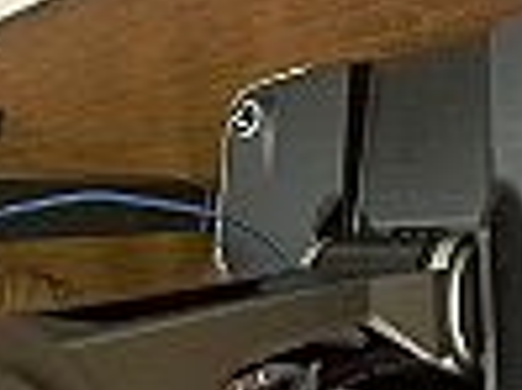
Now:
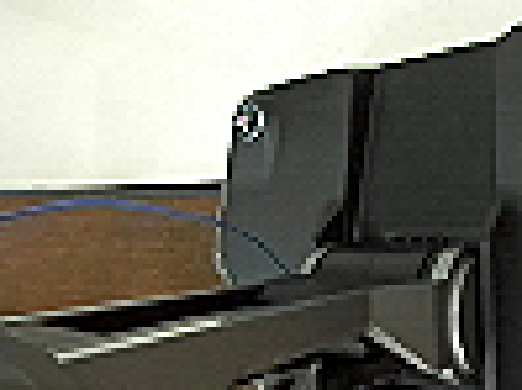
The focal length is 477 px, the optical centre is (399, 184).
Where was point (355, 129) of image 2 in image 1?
[352, 122]
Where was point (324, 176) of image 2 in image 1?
[322, 170]
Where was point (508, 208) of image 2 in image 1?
[507, 198]
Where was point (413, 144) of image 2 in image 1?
[410, 137]
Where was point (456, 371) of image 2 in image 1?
[456, 361]
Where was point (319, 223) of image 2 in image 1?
[318, 217]
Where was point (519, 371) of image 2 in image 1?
[518, 359]
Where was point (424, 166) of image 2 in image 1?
[421, 158]
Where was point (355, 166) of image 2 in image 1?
[353, 159]
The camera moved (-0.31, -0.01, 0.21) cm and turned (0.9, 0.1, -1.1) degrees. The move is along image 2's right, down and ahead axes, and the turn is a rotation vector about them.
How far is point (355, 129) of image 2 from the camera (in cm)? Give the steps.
Match in image 1: (352, 122)
Lens distortion: small
With the camera's turn undone = (352, 122) rotated by (-0.9, -0.1, 1.1) degrees = (352, 129)
Parallax in x = 352 − 355 = -3 px, too small to triangulate
Estimated depth ≈ 61.0 cm
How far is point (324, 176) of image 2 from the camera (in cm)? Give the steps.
Match in image 1: (322, 170)
Lens distortion: small
With the camera's turn undone = (322, 170) rotated by (-0.9, -0.1, 1.1) degrees = (321, 176)
Parallax in x = 321 − 324 = -3 px, too small to triangulate
Estimated depth ≈ 60.7 cm
